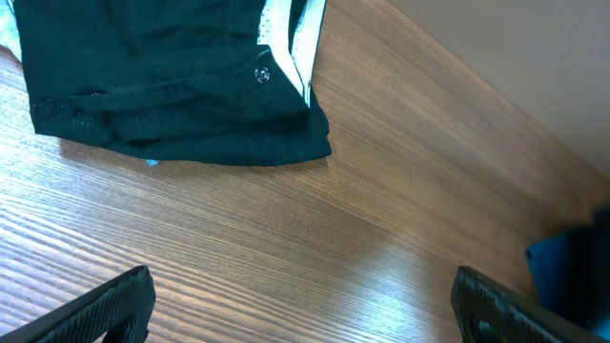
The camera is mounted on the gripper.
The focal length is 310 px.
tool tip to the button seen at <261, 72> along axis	0.22 meters
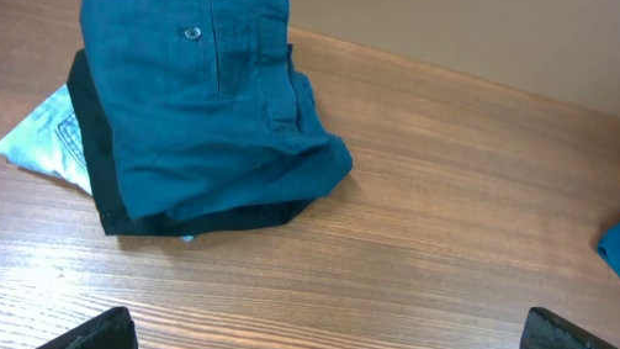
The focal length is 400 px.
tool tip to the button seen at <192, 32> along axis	0.37 meters
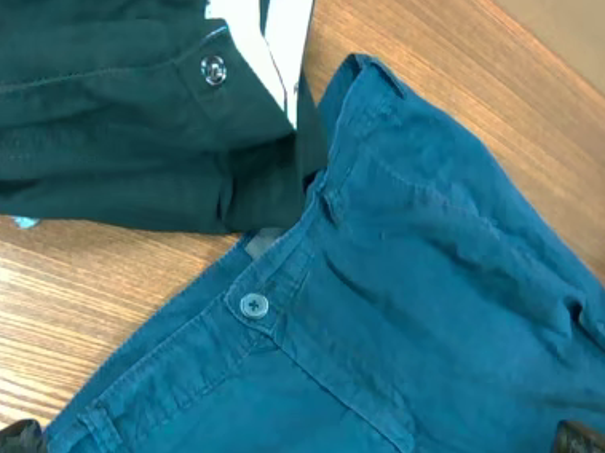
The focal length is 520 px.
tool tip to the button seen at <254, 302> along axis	0.21 meters
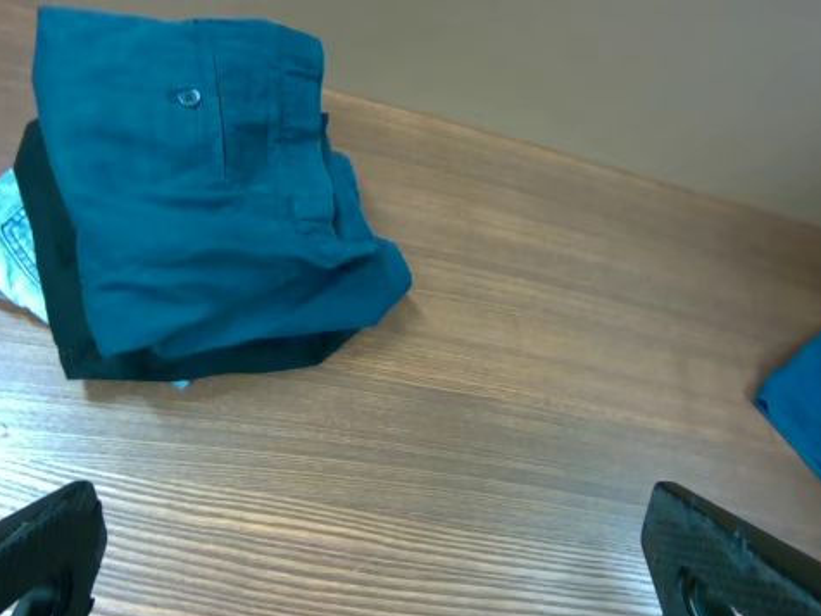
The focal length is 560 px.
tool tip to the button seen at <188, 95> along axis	0.37 meters
